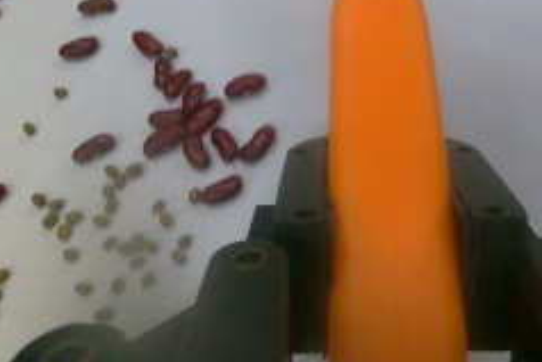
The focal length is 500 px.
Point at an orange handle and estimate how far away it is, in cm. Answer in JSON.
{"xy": [397, 317], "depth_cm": 7.5}
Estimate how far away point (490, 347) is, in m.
0.079
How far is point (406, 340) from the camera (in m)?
0.073
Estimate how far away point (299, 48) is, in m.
0.199
